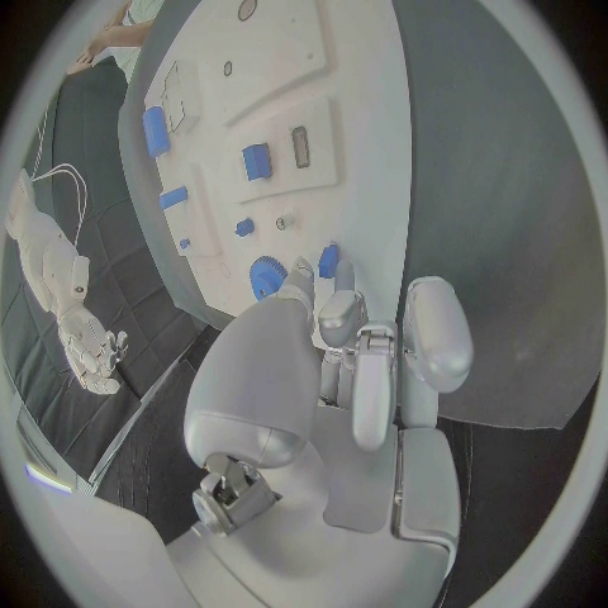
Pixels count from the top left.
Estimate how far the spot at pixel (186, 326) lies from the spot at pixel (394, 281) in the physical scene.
About 154.1 centimetres
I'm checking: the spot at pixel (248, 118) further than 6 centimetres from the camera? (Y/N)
Y
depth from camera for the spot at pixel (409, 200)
About 10.0 centimetres
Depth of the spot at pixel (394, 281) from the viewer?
About 13.6 centimetres
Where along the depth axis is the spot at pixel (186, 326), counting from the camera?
About 122.7 centimetres
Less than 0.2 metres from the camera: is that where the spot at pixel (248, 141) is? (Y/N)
Y
